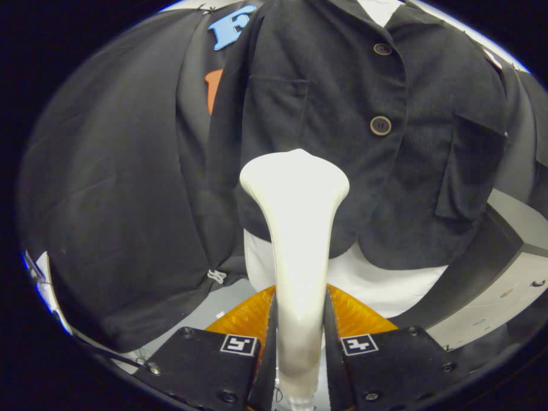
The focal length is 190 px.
**Guess how far the surface at (357, 186) is from the lens. (Unit: inches)**
approx. 7.9 inches

**Locate a white form and estimate the distance from the camera (inches). Write "can't see it" for anything that's not in the picture.**
(371, 280), 9.9 inches

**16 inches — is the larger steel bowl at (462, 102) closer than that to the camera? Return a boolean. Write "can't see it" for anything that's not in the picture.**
can't see it

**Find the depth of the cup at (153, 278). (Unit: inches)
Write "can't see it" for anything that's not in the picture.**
can't see it

